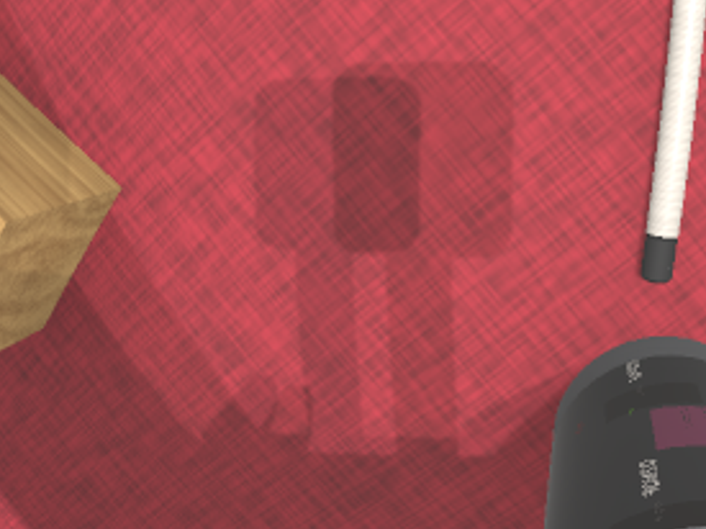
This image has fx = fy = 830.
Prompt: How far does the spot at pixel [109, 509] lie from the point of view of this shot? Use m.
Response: Approx. 0.265m.

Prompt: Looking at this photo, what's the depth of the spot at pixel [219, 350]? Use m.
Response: Approx. 0.238m.

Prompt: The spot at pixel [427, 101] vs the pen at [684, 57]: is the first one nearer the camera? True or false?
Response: False.

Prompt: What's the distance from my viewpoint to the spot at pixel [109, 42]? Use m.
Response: Approx. 0.225m.

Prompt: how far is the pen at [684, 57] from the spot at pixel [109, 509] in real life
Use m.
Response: Approx. 0.224m.

